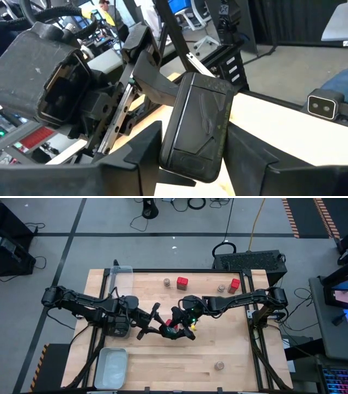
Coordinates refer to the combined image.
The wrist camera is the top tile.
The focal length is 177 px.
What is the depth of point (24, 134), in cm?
185.5
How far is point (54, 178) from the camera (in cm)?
3.5
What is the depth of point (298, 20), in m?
1.782
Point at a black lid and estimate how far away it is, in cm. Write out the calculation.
Position in the image: (198, 128)
Opposite edges: (186, 175), (212, 77)
Apparent size = √((212 - 186)² + (175 - 77)²) = 101 px
Physical size ≈ 5.4 cm
Distance from the camera = focal length × physical size / apparent size = 177 × 5.4 / 101 = 9.5 cm
